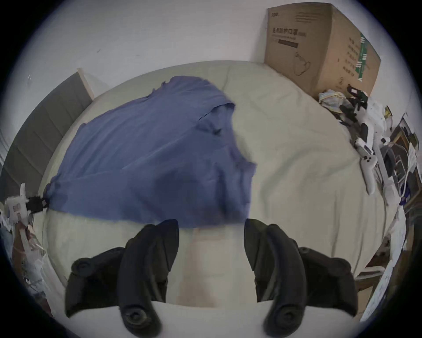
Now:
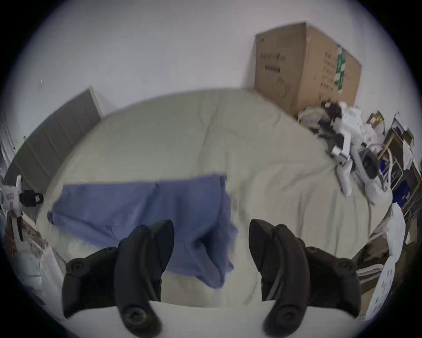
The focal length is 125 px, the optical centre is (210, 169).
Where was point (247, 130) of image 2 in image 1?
[268, 106]
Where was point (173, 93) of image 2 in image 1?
[173, 66]
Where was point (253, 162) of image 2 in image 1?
[283, 149]
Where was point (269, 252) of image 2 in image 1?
on the gripper
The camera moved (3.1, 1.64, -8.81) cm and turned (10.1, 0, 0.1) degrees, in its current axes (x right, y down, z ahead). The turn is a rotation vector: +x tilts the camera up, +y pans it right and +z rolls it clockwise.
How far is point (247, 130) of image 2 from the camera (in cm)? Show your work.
In image 1: (268, 106)
Lens distortion: too large to triangulate
Estimated depth ≈ 40.7 cm
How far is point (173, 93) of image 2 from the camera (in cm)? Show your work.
In image 1: (173, 66)
Lens distortion: too large to triangulate
Estimated depth ≈ 88.5 cm
